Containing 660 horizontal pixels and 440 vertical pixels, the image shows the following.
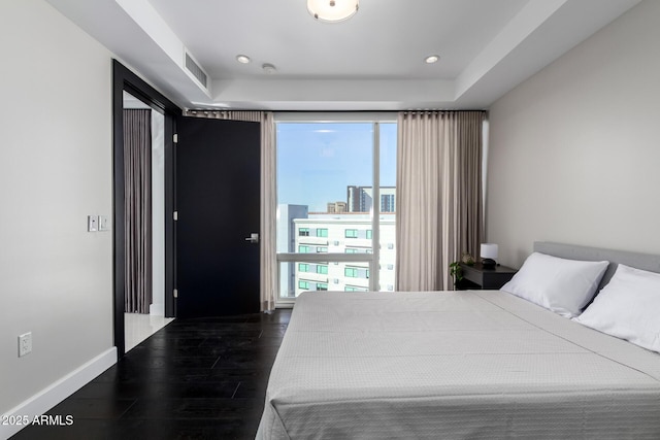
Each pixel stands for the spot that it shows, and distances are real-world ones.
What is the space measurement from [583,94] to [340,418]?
2.80 meters

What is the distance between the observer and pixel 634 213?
1.88m

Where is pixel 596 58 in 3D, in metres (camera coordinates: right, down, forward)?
(1.93, -1.17, 2.13)

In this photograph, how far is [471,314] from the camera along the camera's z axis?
1913mm

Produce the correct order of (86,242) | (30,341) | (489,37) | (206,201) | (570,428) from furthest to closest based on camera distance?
(206,201)
(489,37)
(86,242)
(30,341)
(570,428)

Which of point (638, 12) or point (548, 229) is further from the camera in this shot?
point (548, 229)

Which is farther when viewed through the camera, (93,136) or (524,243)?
(524,243)

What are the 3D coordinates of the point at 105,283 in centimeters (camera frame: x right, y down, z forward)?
(-174, 50, 229)

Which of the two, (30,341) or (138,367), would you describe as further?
(138,367)

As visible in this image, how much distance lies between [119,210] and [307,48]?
2.16 m

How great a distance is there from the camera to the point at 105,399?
1.87m

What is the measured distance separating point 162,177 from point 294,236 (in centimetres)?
171

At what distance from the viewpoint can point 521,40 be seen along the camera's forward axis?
87.5 inches

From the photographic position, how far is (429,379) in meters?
1.13

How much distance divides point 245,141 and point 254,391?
2.61m

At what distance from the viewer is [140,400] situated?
1854 mm

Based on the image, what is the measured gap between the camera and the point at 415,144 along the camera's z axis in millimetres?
3664

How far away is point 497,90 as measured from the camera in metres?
3.11

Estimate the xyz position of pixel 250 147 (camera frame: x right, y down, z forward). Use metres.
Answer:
(-0.95, -0.86, 3.49)

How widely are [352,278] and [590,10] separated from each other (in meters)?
3.28

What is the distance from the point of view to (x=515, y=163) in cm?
309

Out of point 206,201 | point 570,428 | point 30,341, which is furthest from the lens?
point 206,201

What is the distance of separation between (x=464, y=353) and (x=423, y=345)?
186 mm
